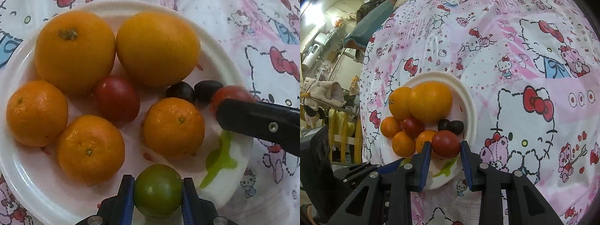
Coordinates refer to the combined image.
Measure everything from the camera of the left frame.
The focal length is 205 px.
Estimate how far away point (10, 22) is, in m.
0.14
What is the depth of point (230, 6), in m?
0.20
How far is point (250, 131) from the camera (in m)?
0.10
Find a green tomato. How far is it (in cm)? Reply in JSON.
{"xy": [158, 190], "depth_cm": 10.7}
